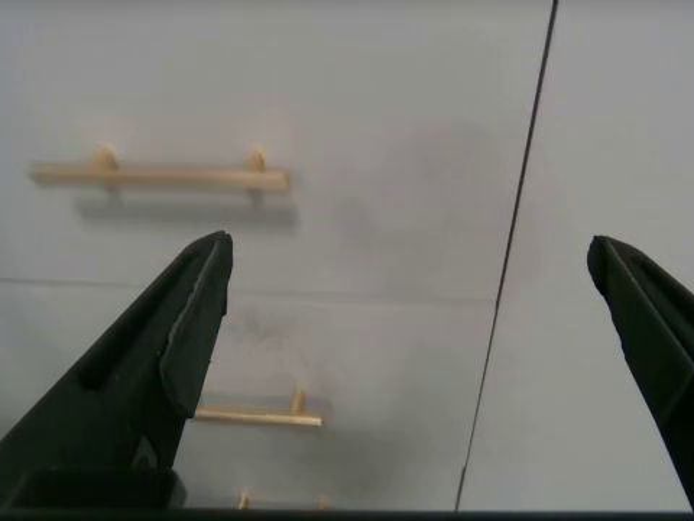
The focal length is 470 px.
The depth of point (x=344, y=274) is 0.347 m.
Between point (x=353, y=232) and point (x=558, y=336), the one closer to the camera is point (x=353, y=232).
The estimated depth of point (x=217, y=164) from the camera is 0.295 m.
